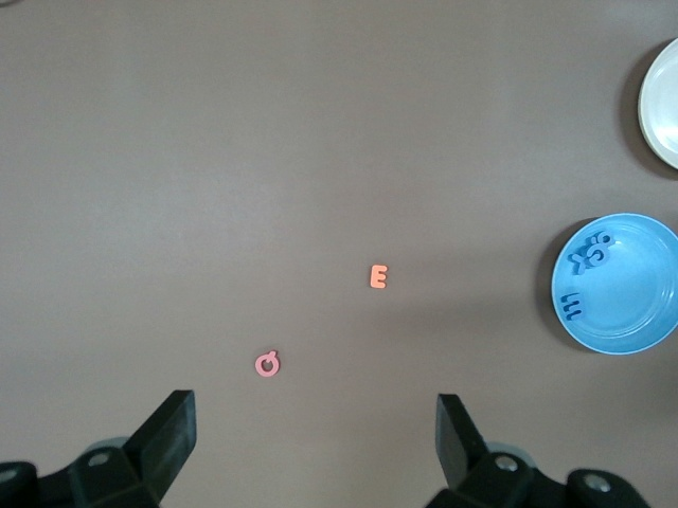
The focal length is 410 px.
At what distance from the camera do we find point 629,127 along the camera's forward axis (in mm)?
573

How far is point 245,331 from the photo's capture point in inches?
23.03

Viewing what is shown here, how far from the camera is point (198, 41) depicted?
0.555m

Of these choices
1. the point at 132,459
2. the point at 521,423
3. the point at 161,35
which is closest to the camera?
the point at 132,459

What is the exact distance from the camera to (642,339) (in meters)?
0.575

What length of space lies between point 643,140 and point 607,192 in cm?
8.7

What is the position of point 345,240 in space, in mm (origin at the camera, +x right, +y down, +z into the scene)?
(5, -25, 578)

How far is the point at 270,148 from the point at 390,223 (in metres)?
0.196

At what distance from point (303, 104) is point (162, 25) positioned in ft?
0.713

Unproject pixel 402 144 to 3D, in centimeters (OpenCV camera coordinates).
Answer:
(8.3, -15.9, 57.0)

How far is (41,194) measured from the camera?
56.6cm

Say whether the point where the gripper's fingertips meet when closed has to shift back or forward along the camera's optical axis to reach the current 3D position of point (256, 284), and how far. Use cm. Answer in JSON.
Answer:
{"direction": "forward", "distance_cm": 41.6}

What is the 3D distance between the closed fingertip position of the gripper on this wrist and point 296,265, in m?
0.422

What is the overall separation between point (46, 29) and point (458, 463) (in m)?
0.713

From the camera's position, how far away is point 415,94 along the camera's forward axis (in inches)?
22.24

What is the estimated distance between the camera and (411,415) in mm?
597

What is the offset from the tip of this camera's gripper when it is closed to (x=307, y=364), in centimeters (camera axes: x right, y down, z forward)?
(-3.9, 9.0, 42.5)

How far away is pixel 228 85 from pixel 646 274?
646 millimetres

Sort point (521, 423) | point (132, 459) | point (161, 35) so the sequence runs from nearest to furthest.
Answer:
point (132, 459) → point (161, 35) → point (521, 423)

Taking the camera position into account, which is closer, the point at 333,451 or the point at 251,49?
the point at 251,49

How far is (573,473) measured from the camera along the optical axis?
0.100 meters

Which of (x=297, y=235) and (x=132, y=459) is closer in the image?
(x=132, y=459)

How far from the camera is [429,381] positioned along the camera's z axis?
59.4 centimetres

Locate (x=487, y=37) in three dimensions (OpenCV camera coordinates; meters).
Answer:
(0.200, -0.305, 0.561)

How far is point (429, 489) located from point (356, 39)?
65.4cm

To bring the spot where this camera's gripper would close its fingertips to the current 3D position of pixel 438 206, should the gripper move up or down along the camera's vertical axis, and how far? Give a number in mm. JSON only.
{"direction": "up", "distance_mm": 135}

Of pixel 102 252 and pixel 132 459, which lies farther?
pixel 102 252
